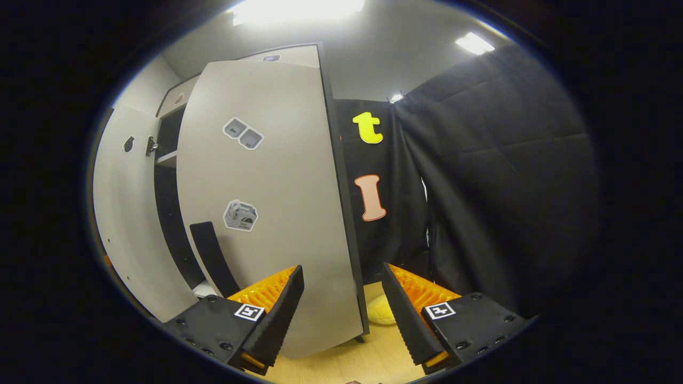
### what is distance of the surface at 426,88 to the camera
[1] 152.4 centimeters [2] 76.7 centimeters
[2] 76.7 centimeters

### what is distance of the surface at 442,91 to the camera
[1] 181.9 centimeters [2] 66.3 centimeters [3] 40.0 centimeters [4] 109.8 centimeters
[2] 66.3 centimeters

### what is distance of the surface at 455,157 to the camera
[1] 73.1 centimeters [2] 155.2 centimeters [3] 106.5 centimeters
[1] 73.1 centimeters

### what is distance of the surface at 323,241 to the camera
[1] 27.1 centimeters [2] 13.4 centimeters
[1] 27.1 centimeters

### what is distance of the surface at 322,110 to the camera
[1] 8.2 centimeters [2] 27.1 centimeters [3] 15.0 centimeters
[2] 27.1 centimeters

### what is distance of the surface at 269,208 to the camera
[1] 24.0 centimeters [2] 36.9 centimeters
[1] 24.0 centimeters

